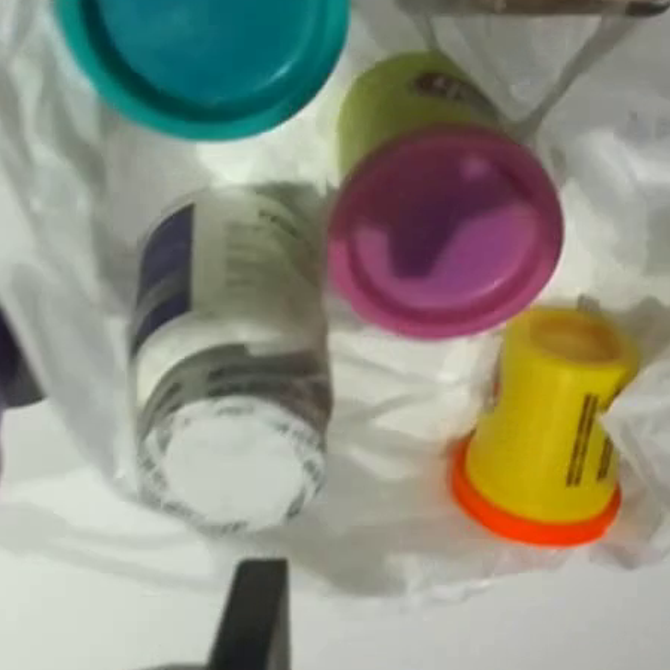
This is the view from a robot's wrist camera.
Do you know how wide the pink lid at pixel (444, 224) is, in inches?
1.8 inches
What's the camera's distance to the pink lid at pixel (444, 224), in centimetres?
21.7 centimetres
